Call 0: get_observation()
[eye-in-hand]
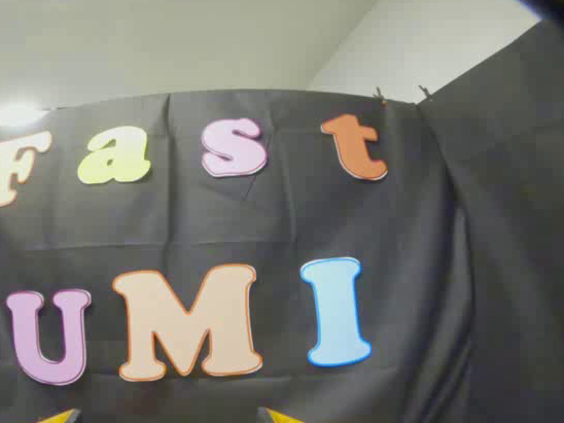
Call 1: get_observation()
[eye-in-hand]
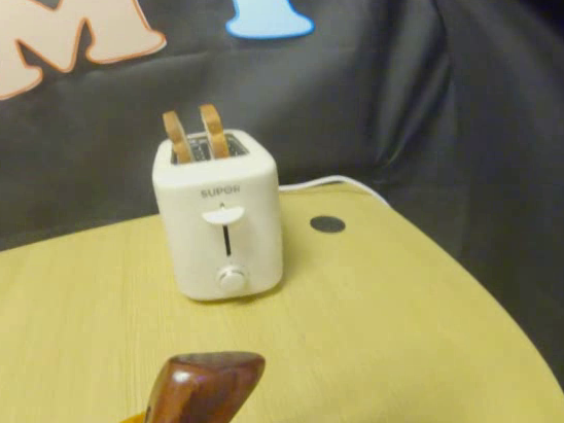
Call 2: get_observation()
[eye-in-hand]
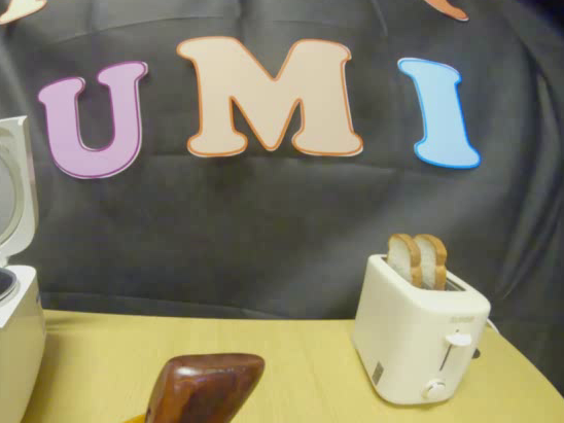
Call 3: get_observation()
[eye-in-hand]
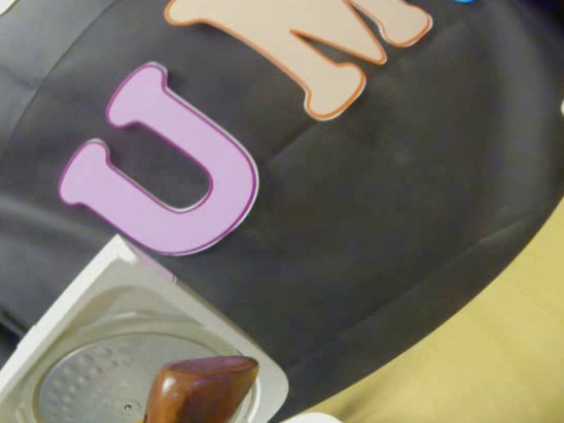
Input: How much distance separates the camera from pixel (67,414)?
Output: About 0.152 metres from the camera.
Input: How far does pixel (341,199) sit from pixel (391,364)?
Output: Approximately 0.282 metres.
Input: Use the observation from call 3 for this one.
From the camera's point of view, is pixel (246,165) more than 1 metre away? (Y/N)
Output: N
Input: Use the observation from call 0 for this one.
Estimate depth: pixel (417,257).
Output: It's about 0.909 metres away.
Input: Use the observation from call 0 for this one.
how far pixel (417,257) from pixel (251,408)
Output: Best guess: 0.648 metres.
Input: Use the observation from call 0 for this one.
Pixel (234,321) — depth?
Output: That's 0.745 metres.
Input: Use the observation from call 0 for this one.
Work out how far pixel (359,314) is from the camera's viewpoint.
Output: Roughly 0.802 metres.
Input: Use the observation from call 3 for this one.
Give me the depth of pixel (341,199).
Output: 0.474 metres from the camera.
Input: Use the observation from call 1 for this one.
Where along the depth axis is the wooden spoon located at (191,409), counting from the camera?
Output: Roughly 0.070 metres from the viewpoint.
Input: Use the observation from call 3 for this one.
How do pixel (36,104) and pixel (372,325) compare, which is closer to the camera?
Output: That's pixel (36,104).
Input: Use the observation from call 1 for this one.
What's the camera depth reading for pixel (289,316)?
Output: I'd estimate 0.336 metres.
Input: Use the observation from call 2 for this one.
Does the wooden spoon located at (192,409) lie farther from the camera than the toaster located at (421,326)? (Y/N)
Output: N
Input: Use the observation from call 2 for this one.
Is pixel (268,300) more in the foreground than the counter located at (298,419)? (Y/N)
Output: N
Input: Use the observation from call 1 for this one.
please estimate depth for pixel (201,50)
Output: Its depth is about 0.539 metres.
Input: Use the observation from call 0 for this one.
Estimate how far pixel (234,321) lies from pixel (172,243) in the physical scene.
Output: Looks like 0.282 metres.
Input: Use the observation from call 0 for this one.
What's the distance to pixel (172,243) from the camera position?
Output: I'd say 0.818 metres.
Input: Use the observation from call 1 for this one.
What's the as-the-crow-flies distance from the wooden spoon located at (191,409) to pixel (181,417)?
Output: About 0.004 metres.
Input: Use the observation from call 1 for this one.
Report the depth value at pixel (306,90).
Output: It's about 0.600 metres away.
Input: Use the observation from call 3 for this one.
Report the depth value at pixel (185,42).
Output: Close to 0.401 metres.
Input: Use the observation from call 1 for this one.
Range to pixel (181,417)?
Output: Looks like 0.068 metres.
